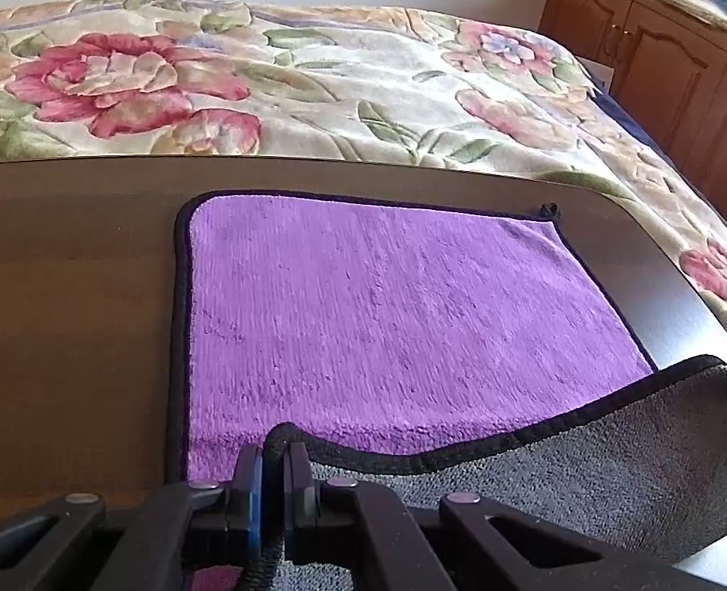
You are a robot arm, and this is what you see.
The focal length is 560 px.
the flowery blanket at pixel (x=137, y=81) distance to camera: 488 mm
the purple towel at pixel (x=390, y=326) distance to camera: 273 mm
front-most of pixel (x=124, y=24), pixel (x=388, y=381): pixel (x=388, y=381)
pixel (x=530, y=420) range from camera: 243 mm
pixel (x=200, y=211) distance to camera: 305 mm
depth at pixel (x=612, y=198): 501 mm
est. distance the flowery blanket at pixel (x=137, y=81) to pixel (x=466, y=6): 1336 mm
